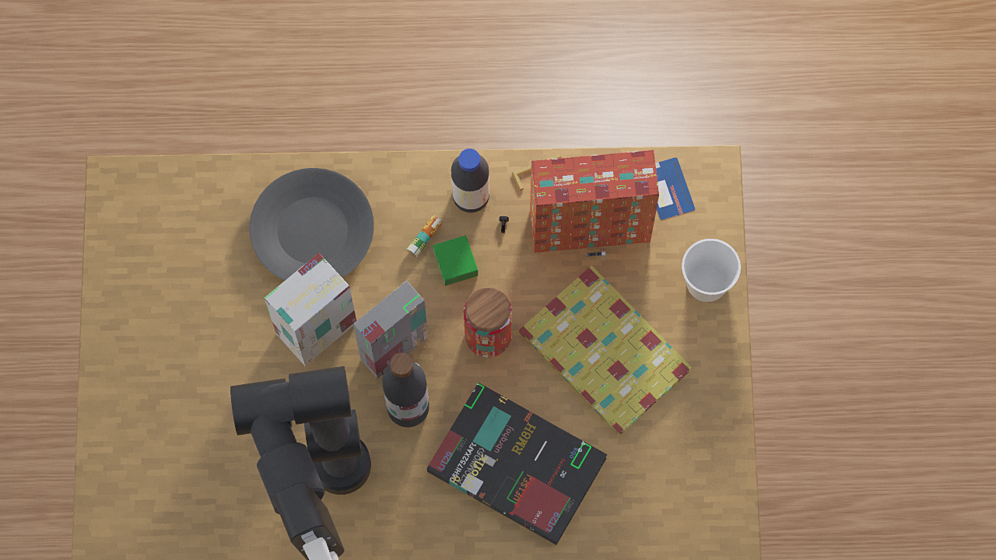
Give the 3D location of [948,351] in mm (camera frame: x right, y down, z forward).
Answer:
(800, 126, 4227)

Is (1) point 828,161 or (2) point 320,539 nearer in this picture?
(2) point 320,539

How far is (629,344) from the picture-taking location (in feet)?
11.108

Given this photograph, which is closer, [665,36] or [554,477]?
[554,477]

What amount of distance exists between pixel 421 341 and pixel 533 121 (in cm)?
105.3

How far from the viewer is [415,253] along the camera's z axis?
3426 mm

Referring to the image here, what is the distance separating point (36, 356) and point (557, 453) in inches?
50.41

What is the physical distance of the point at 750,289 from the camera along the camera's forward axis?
13.983 feet

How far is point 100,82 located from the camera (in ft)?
14.386

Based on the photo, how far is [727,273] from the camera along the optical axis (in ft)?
11.179

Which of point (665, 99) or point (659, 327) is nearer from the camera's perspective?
point (659, 327)

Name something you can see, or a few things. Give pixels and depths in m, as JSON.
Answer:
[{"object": "box", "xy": [593, 201], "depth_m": 3.248}, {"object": "bottle", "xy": [470, 181], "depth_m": 3.349}]

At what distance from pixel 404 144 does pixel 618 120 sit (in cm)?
39.4

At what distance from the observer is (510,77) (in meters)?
4.386

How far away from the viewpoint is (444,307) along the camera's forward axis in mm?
3417

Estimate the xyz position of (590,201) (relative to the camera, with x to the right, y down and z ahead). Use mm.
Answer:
(126, -107, 3250)

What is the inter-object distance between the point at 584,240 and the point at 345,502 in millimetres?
506

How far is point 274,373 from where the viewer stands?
11.117 ft
